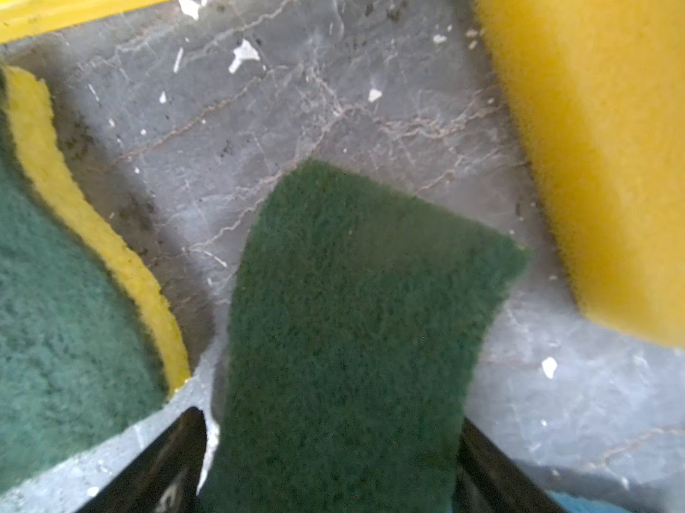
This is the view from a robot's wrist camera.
The distance from the camera to the surface at (220, 72) is 9.4 cm.
The yellow sponge at (643, 168) lies at roughly 7.4 cm from the camera.
In this image, the depth of the twin scrub sponge at (21, 267) is roughly 7.3 cm.
